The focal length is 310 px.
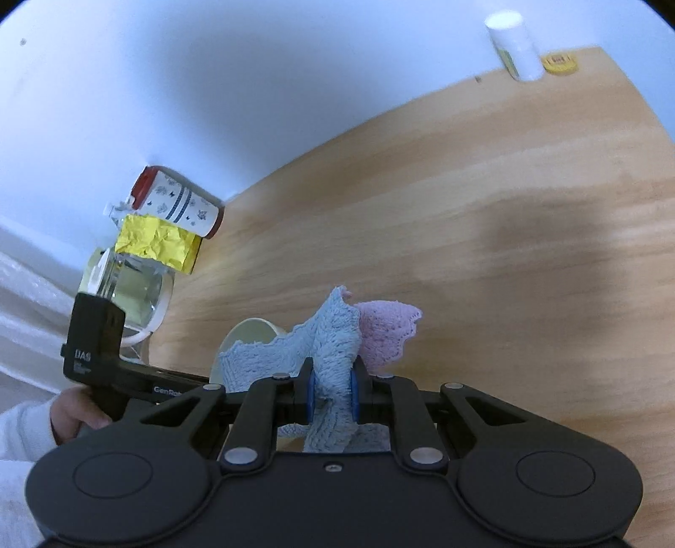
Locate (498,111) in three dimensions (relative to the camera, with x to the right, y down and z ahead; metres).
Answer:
(0.184, -0.204, 0.268)

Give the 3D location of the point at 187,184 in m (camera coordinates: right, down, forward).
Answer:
(-0.290, -0.217, 0.545)

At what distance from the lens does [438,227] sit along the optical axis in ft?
0.922

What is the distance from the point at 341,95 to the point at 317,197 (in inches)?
5.87

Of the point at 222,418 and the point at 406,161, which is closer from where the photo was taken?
the point at 222,418

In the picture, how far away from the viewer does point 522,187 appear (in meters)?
0.231

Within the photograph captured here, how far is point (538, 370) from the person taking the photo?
18.2 centimetres

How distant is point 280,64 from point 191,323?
47.8cm

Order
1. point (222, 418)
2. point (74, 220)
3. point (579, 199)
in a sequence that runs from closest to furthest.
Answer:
point (222, 418) → point (579, 199) → point (74, 220)

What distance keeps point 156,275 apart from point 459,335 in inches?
28.52

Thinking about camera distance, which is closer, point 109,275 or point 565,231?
point 565,231

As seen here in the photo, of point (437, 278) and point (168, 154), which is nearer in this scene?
point (437, 278)

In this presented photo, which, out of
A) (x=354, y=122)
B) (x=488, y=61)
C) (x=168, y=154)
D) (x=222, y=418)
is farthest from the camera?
(x=168, y=154)

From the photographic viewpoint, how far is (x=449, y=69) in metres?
0.274

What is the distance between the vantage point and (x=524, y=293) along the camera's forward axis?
0.208m

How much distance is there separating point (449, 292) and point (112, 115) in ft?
1.875

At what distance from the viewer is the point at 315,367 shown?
0.121 metres

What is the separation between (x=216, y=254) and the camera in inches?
22.90

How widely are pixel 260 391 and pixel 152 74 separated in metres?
0.467

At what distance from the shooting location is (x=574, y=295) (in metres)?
0.179

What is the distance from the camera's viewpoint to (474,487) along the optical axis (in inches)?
1.72

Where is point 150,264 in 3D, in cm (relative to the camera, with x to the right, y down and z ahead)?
(-46.0, -7.3, 68.9)

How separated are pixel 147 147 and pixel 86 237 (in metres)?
0.579
